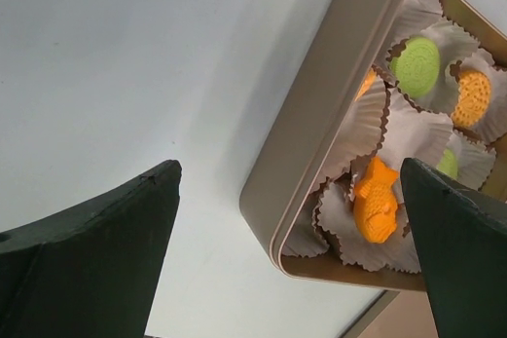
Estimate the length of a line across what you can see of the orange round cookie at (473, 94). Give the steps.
Actual size ≈ 4.5 cm
Edge pixels: (467, 127), (478, 71)
Apparent size = √((478 − 467)² + (127 − 71)²) = 57 px
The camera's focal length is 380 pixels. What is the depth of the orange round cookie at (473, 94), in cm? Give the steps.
Depth = focal length × actual size / apparent size = 380 × 4.5 / 57 = 30.0 cm
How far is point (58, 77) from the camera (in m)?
0.181
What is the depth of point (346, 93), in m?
0.196
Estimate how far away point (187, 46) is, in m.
0.204
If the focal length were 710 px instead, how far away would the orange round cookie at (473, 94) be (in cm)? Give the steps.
Depth = focal length × actual size / apparent size = 710 × 4.5 / 57 = 56.1 cm
